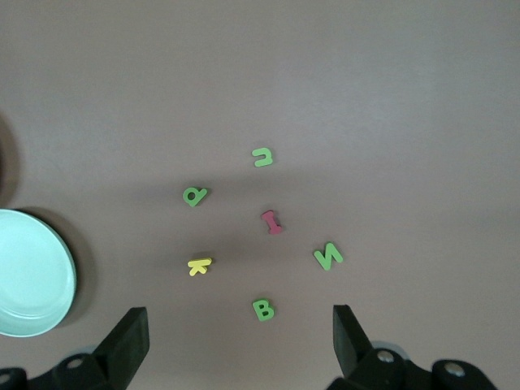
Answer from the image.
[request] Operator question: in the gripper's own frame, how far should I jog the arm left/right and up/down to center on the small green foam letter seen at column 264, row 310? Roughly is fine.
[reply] right 2 cm, down 14 cm
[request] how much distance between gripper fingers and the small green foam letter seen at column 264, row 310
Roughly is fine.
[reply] 31 cm
